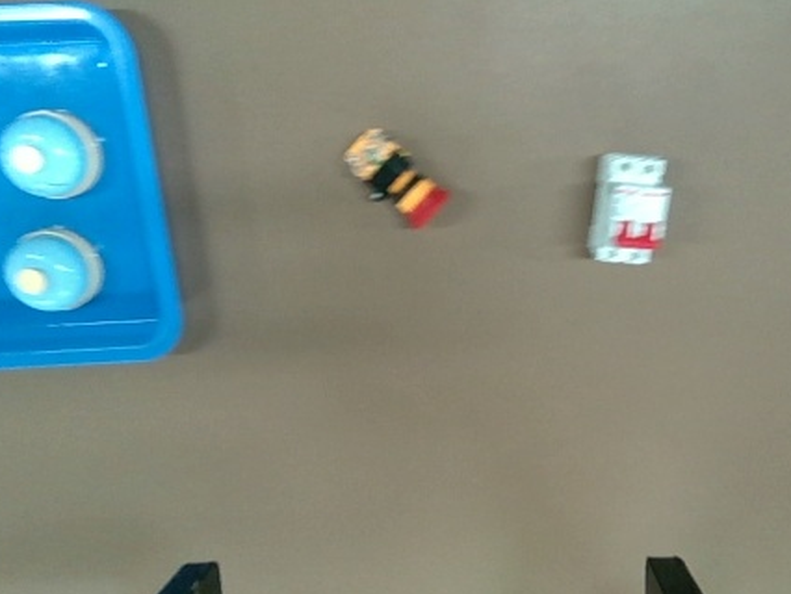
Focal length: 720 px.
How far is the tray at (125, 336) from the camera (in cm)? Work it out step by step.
True size ≈ 26.8 cm
Edge pixels: (24, 5), (35, 367)
Size in the image = √((35 - 24)² + (367 - 5)²) = 362 px
Distance = focal length × true size / size in the image = 720 × 26.8 / 362 = 53.3 cm
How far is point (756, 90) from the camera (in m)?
0.54
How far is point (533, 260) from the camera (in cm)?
57.5
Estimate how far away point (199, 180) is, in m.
0.55
